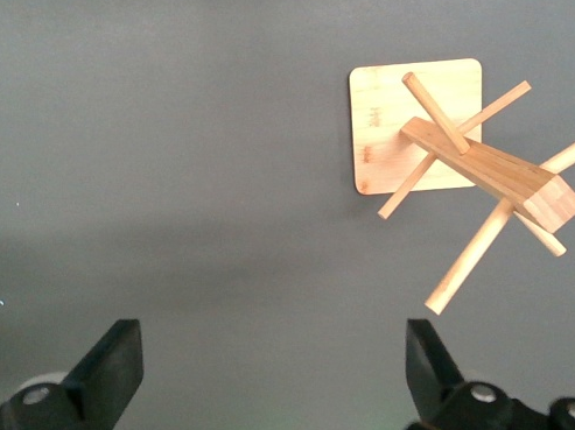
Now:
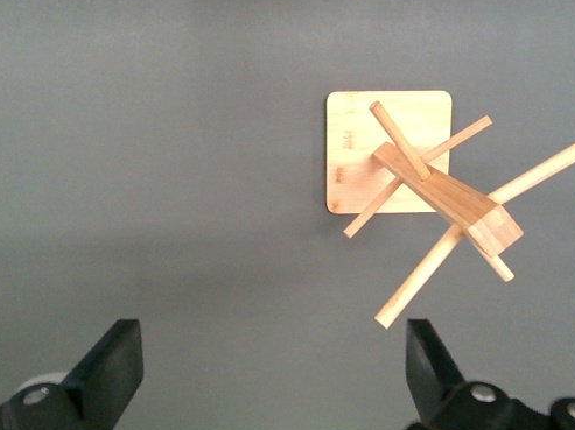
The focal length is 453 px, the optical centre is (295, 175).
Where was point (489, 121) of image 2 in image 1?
[528, 87]
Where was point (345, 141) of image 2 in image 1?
[371, 119]
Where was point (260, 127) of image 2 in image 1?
[282, 110]
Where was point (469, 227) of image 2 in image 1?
[524, 202]
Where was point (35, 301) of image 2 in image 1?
[69, 300]
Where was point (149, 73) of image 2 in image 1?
[165, 63]
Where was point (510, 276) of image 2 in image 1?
[562, 251]
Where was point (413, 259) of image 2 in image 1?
[448, 237]
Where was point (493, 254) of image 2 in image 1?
[552, 229]
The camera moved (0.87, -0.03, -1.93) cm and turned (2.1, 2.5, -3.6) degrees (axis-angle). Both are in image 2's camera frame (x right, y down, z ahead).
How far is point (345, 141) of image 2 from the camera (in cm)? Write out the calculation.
Same point in image 1: (371, 119)
Lens distortion: small
Corrected for the turn = (371, 119) rotated by (-2.1, -2.5, 3.6) degrees = (353, 140)
Disparity in x = 353 − 345 = 8 px, too small to triangulate
Depth by eye ≈ 58.3 cm
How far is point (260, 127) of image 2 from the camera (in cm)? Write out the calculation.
Same point in image 1: (282, 110)
Lens distortion: small
Corrected for the turn = (282, 110) rotated by (-2.1, -2.5, 3.6) degrees = (266, 125)
Disparity in x = 266 − 260 = 6 px, too small to triangulate
Depth by eye ≈ 58.9 cm
